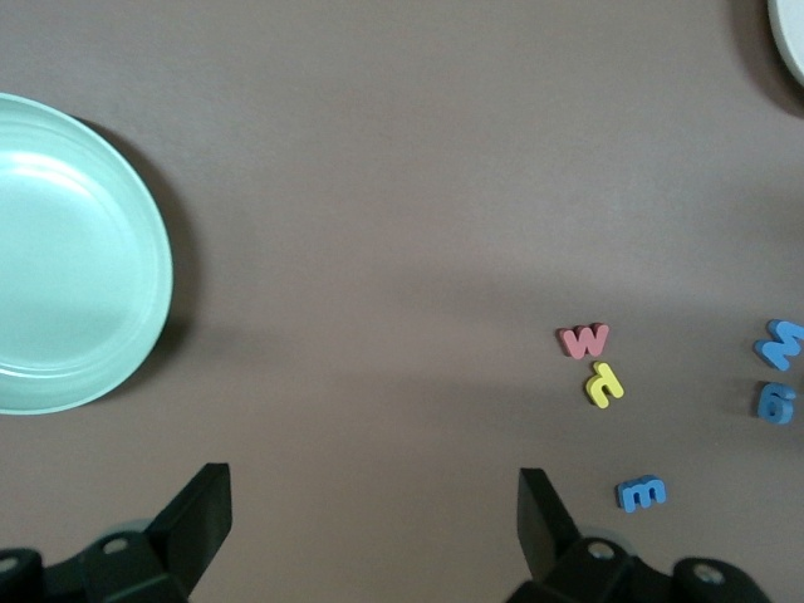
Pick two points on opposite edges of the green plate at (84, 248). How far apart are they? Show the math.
Actual size ≈ 17.4 cm
Edge pixels: (86, 127), (86, 402)
Size in the image = 402 - 127 = 275 px
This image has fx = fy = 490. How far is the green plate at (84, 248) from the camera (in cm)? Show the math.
Distance = focal length · actual size / size in the image = 490 · 17.4 / 275 = 31.0 cm
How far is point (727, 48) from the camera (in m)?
0.342
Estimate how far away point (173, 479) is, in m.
0.363
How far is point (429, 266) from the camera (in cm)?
35.1
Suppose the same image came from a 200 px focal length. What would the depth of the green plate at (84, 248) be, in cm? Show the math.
Distance = focal length · actual size / size in the image = 200 · 17.4 / 275 = 12.7 cm
